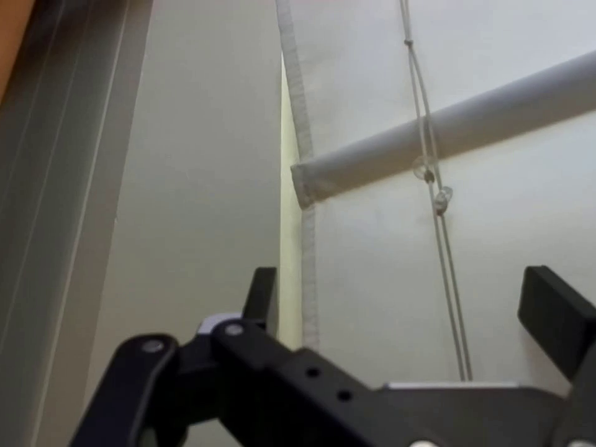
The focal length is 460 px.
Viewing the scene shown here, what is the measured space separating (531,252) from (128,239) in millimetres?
249

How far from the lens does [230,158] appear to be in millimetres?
284

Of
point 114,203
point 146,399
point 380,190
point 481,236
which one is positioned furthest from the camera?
point 114,203

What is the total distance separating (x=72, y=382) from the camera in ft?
0.965

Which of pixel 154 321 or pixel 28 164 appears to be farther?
pixel 28 164

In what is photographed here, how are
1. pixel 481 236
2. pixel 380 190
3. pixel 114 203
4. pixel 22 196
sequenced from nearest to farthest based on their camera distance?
1. pixel 481 236
2. pixel 380 190
3. pixel 114 203
4. pixel 22 196

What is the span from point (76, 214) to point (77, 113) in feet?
0.388

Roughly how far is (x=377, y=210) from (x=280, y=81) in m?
0.126

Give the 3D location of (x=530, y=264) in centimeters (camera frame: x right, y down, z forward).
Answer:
(8.2, 1.5, 15.8)

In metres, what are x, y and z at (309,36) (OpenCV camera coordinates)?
(0.007, -0.104, 0.254)

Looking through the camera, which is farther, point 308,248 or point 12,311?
point 12,311

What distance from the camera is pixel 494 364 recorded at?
154mm

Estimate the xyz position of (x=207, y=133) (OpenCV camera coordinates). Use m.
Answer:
(-0.060, -0.059, 0.305)

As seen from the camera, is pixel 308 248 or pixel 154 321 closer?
pixel 308 248

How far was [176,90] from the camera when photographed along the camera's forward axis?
34.5 cm

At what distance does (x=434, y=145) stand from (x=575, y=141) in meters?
0.052

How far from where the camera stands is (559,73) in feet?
0.563

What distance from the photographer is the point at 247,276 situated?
241mm

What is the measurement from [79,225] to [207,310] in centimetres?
16.7

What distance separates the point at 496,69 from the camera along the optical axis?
18.6 cm

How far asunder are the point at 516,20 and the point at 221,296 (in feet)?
0.628

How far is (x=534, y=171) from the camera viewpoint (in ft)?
0.551

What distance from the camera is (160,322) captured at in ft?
0.868
